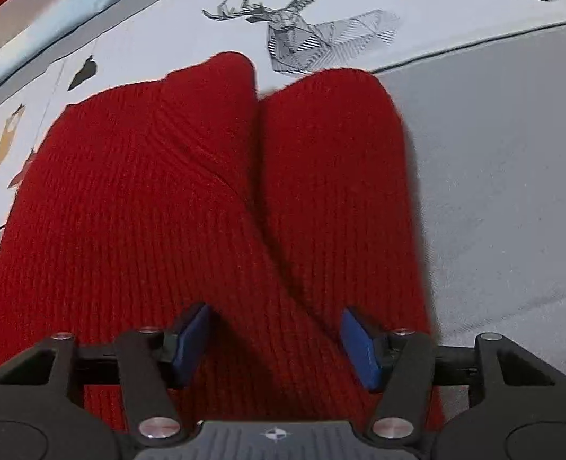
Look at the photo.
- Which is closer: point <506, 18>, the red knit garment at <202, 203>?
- the red knit garment at <202, 203>
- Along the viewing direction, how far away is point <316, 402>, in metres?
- 0.129 m
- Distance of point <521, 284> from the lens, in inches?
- 7.5 in
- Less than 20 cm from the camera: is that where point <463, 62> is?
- no
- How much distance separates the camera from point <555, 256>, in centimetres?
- 18.7 cm
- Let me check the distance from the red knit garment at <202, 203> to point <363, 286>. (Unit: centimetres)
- 7.9 cm
